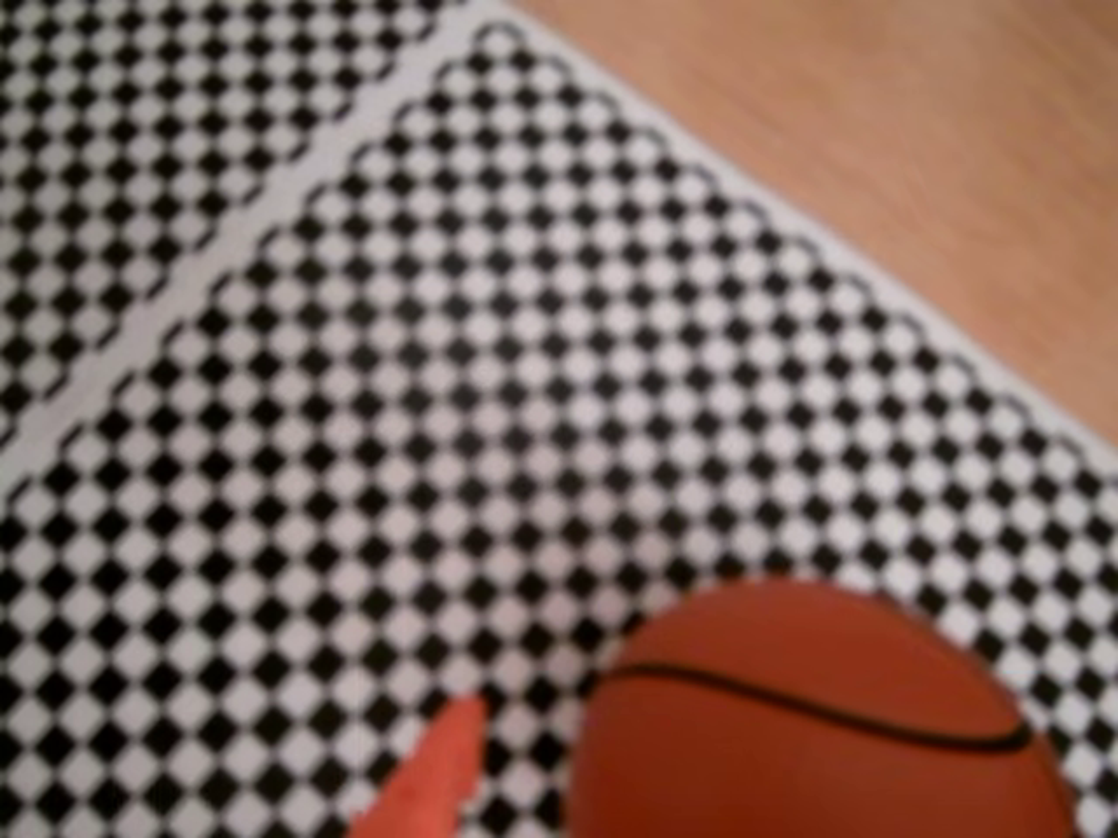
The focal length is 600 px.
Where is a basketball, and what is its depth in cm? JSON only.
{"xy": [821, 723], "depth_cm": 6.0}
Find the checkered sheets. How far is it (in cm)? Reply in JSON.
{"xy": [351, 386], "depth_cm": 12.2}
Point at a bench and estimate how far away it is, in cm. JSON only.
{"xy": [909, 157], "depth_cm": 13.9}
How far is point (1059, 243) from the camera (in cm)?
13.8
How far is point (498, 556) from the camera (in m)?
0.118
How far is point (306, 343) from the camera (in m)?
0.123
